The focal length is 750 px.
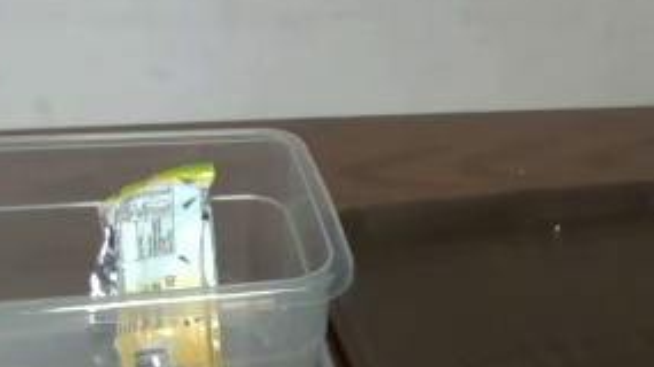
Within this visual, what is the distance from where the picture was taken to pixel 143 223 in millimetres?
318

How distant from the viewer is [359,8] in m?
0.596

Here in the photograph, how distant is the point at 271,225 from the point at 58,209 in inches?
3.92

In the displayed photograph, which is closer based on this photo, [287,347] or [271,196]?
[287,347]

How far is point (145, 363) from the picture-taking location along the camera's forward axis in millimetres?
249

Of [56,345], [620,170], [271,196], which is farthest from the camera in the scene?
[620,170]

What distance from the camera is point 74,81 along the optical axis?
1.905 feet

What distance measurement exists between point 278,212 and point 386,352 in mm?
91

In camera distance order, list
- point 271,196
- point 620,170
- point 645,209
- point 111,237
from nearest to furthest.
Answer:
point 111,237 → point 271,196 → point 645,209 → point 620,170

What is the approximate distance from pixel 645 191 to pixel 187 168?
32.9 cm

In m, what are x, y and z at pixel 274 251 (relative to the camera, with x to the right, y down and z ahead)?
(-0.024, 0.031, 0.340)

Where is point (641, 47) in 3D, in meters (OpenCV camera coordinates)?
(0.275, -0.119, 0.656)

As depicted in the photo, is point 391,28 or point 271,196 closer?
point 271,196

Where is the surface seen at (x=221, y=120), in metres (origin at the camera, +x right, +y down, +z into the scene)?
(-0.086, -0.050, 0.616)

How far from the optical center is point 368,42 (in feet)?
1.999

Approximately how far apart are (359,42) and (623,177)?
0.752ft

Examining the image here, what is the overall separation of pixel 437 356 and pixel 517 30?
35.6 centimetres

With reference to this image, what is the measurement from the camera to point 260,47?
1.950ft

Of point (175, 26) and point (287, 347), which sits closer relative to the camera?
point (287, 347)

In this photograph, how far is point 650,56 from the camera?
66.3 centimetres

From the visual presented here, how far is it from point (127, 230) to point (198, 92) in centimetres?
30.0

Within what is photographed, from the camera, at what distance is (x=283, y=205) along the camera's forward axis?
13.12 inches

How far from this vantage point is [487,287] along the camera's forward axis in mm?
415
